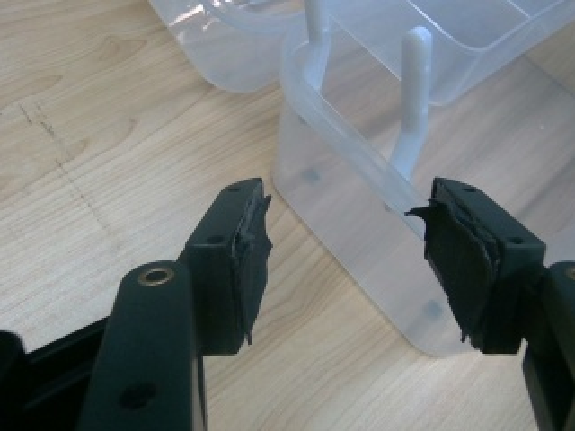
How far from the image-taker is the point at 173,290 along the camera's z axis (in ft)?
0.236

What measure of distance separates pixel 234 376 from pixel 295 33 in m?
0.176

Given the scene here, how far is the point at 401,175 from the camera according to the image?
0.158m

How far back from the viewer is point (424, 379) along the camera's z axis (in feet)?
0.732

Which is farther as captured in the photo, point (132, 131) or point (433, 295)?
point (132, 131)

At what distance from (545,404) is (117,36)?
34.4 centimetres

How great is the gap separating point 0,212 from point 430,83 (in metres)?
0.242

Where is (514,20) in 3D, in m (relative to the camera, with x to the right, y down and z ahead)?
(0.122, -0.105, 0.199)

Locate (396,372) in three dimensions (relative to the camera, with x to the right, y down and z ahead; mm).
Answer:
(64, 92, 223)

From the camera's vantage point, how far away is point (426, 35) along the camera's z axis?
13.0 centimetres

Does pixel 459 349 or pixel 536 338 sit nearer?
pixel 536 338

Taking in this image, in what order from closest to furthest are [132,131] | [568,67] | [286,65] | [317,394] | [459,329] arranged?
[286,65] → [317,394] → [459,329] → [132,131] → [568,67]

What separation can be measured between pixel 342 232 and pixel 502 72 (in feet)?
0.800

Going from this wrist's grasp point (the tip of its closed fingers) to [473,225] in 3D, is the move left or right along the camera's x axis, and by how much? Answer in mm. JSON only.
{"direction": "right", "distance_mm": 28}

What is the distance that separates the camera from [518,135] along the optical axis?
321 millimetres

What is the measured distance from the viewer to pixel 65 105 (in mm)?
274

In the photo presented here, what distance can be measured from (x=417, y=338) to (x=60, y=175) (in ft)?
0.794

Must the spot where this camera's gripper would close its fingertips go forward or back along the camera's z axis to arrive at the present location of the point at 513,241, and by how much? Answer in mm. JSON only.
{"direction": "back", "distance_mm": 31}

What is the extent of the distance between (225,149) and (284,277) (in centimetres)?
10.0

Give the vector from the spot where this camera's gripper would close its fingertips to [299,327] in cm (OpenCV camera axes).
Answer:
(-0.7, 7.0, 12.1)

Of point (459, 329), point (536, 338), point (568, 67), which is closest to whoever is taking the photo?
point (536, 338)

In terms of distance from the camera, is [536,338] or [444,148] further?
[444,148]

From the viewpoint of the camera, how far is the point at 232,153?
0.275m

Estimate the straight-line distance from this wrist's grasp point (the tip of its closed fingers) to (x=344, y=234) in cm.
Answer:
15.3

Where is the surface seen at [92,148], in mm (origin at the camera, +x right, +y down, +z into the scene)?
(-125, -44, 262)

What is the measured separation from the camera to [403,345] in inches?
9.07

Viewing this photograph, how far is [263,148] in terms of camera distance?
0.919ft
